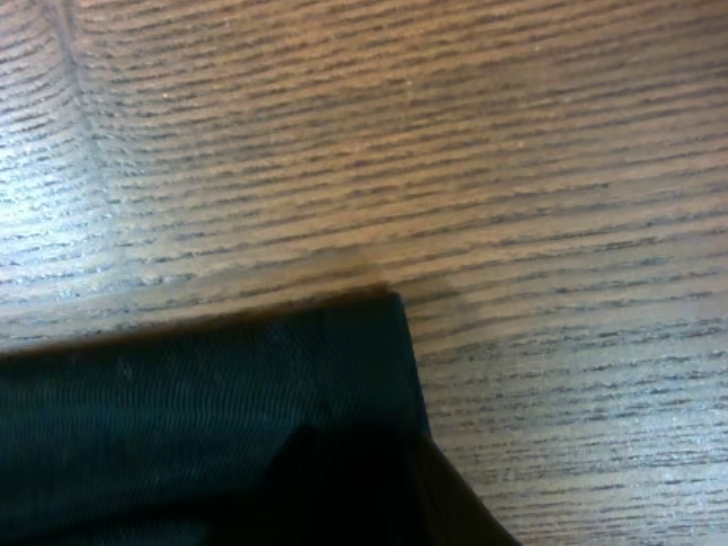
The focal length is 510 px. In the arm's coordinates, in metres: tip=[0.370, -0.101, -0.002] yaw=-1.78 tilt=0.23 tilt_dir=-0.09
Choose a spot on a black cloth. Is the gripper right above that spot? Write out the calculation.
Black cloth: pixel (232, 433)
Where the gripper would land: (359, 434)
Offset right in the picture: about -0.025 m
Offset up in the picture: about -0.001 m
Picture right, in the arm's axes = (cos(yaw), sin(yaw)) = (cos(-1.78), sin(-1.78)) = (-0.208, -0.978)
Picture up, in the arm's axes = (-sin(yaw), cos(yaw)) = (0.978, -0.208)
Move = offset right * picture right + offset up * picture up = -0.025 * (-0.208, -0.978) + (-0.001) * (0.978, -0.208) = (0.004, 0.025) m
Target = tip + move = (0.370, -0.101) + (0.004, 0.025) = (0.374, -0.076) m
Distance to move = sqrt(0.004^2 + 0.025^2) = 0.025 m
Lined up (within 0.02 m)? 0.025 >= 0.02, so no
